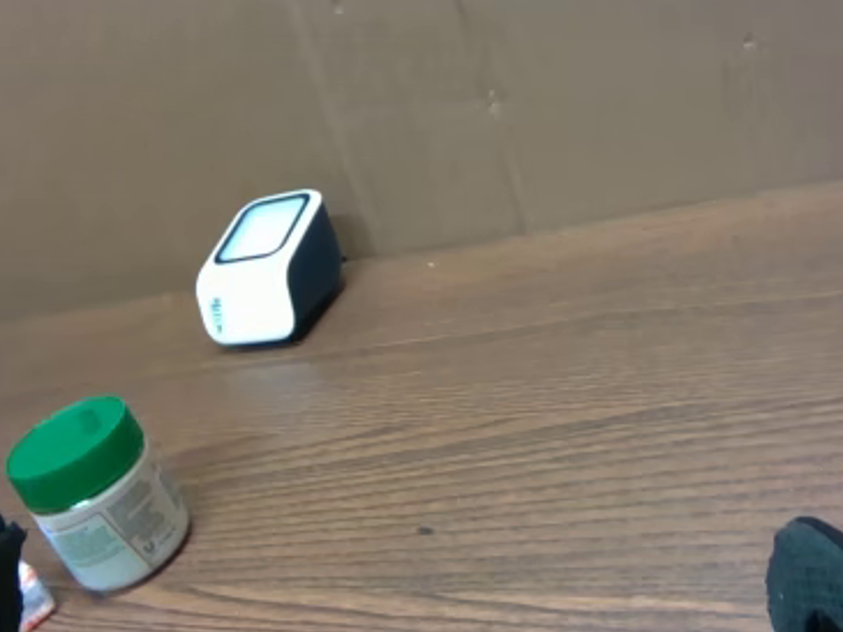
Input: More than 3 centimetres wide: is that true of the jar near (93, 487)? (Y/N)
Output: Y.
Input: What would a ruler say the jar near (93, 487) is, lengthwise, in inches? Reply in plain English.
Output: Lengthwise, the jar near (93, 487) comes in at around 4.0 inches.
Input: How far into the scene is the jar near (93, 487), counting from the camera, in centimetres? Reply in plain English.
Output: The jar near (93, 487) lies at roughly 36.9 centimetres from the camera.
